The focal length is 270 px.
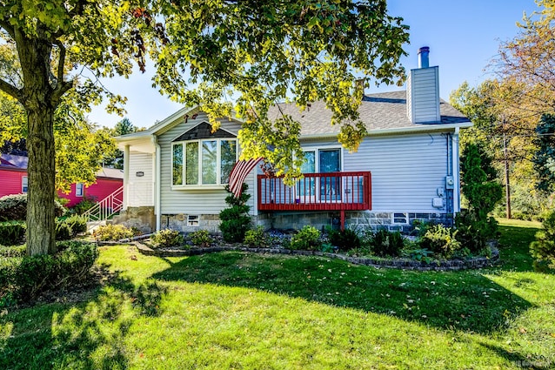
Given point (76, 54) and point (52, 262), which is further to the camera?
point (76, 54)

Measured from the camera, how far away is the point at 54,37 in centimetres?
527

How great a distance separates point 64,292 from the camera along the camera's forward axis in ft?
15.4

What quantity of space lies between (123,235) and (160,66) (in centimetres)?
643

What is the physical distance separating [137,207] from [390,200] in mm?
9670

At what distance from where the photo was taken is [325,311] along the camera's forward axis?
3.85 metres

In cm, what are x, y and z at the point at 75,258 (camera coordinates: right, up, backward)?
(-369, -133, -499)

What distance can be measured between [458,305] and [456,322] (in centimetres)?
62

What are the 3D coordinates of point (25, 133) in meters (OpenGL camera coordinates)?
(-7.61, 1.55, -8.26)

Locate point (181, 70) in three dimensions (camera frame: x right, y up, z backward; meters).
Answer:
(-1.87, 2.22, -5.33)

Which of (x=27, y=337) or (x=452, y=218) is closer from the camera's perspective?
(x=27, y=337)

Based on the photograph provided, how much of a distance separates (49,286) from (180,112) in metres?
6.79

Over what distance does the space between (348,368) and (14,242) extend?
34.8 feet

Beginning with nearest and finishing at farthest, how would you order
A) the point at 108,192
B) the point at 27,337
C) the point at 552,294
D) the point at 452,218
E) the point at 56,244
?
1. the point at 27,337
2. the point at 552,294
3. the point at 56,244
4. the point at 452,218
5. the point at 108,192

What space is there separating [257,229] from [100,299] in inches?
187

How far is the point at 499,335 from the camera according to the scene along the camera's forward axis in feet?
10.7

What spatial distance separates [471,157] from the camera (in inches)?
300

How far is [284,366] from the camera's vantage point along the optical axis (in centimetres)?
267

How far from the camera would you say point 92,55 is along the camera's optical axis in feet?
17.6

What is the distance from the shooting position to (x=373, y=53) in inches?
152

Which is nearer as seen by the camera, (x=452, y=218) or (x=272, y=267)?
(x=272, y=267)

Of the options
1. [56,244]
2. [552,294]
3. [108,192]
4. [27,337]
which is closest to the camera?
[27,337]

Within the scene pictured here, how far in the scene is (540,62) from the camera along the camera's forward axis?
10.3 metres
